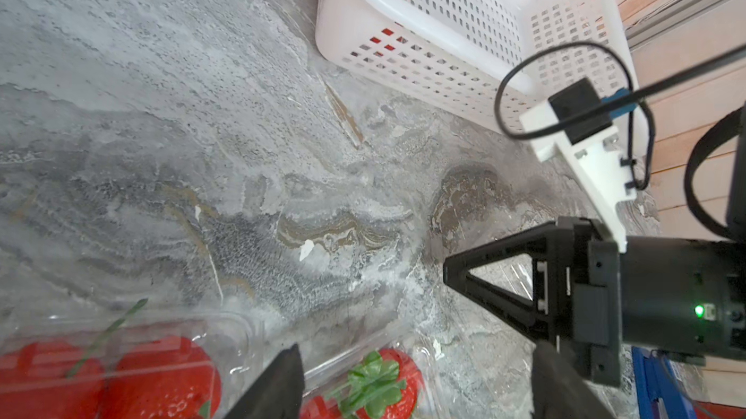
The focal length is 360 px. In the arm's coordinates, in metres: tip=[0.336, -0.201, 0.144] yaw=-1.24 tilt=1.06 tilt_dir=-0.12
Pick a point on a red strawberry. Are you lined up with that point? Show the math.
Red strawberry: at (23, 416)
Spot straight below the gripper: (265, 347)
Gap right in the picture: about -0.082 m
Gap up in the picture: about -0.015 m
Picture right, in the arm's axes = (cos(yaw), sin(yaw)) = (cos(-1.24), sin(-1.24)) = (0.325, -0.946)
Picture up, in the arm's axes = (-sin(yaw), cos(yaw)) = (0.946, 0.325)
Move = gap right * picture right + gap up * picture up = -0.082 * (0.325, -0.946) + (-0.015) * (0.946, 0.325) = (-0.041, 0.073) m
Goal = tip + move = (0.336, -0.201) + (-0.041, 0.073) = (0.295, -0.128) m
Length of the move = sqrt((-0.041)^2 + 0.073^2) = 0.084 m
Lined up (within 0.02 m)? 0.084 >= 0.02, so no
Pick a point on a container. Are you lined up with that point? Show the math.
Container: at (193, 347)
Spot straight below the gripper: (265, 347)
Gap right in the picture: about -0.037 m
Gap up in the picture: about 0.002 m
Picture right, in the arm's axes = (cos(yaw), sin(yaw)) = (cos(-1.24), sin(-1.24)) = (0.325, -0.946)
Picture up, in the arm's axes = (-sin(yaw), cos(yaw)) = (0.946, 0.325)
Move = gap right * picture right + gap up * picture up = -0.037 * (0.325, -0.946) + 0.002 * (0.946, 0.325) = (-0.010, 0.036) m
Goal = tip + move = (0.336, -0.201) + (-0.010, 0.036) = (0.326, -0.165) m
Length of the move = sqrt((-0.010)^2 + 0.036^2) = 0.037 m
Lined up (within 0.02 m)? 0.037 >= 0.02, so no
